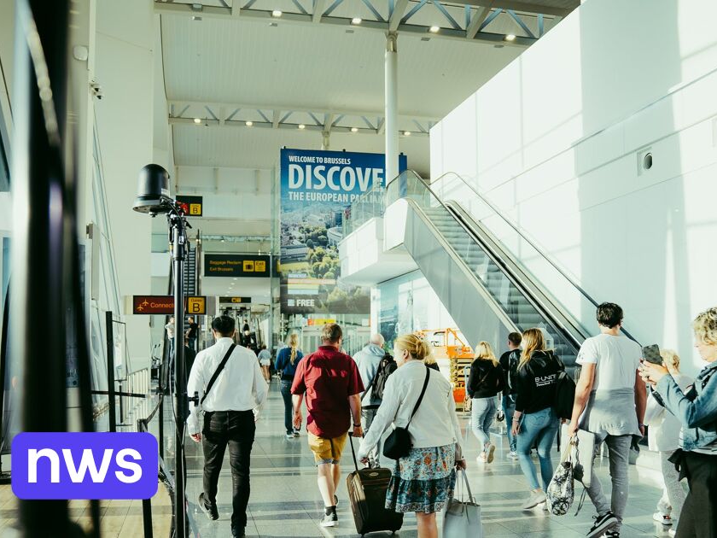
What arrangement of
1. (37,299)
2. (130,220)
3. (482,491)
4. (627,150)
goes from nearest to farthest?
1. (37,299)
2. (482,491)
3. (627,150)
4. (130,220)

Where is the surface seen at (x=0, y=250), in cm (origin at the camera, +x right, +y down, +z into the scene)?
(-356, -18, 701)

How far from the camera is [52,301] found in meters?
0.77

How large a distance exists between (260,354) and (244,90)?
13.1 m

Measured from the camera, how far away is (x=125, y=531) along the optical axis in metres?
5.19

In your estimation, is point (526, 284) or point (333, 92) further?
point (333, 92)

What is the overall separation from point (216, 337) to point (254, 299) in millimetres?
43784

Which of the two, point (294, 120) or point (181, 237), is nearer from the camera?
point (181, 237)

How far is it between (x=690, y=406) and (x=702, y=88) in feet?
19.4

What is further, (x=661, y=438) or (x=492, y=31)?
(x=492, y=31)

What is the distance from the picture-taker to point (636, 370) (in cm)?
509

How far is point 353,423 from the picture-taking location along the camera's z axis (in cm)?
564

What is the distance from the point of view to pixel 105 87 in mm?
14999

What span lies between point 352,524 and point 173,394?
2328 millimetres

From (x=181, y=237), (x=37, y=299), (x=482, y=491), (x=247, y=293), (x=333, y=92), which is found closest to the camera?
(x=37, y=299)

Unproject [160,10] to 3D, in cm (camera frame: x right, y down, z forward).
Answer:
(-494, -643, 1755)

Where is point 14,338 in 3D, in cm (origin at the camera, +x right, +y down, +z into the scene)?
(-36, 7, 74)

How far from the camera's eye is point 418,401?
4.12 metres

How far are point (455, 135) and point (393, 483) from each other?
1303cm

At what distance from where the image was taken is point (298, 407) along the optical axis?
593 centimetres

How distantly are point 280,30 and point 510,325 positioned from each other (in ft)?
43.4

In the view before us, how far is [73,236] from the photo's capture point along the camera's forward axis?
741mm

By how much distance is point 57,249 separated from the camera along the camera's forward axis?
74 centimetres
